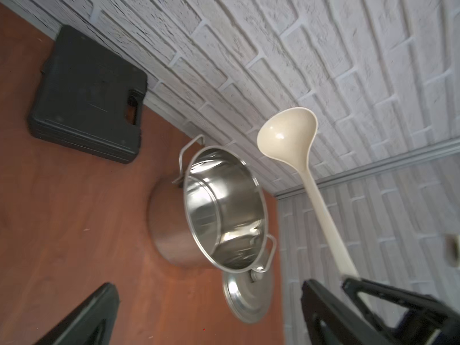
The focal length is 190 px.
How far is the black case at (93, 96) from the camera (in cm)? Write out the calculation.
Real size ≈ 22.7 cm
Opposite edges: (78, 149), (108, 49)
Size in the image = sqrt((108 - 78)^2 + (149 - 49)^2) = 104 px
Distance from the camera = focal length * real size / size in the image = 190 * 22.7 / 104 = 41.5 cm
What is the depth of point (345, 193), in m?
0.75
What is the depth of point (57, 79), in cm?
35.0
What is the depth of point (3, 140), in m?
0.33
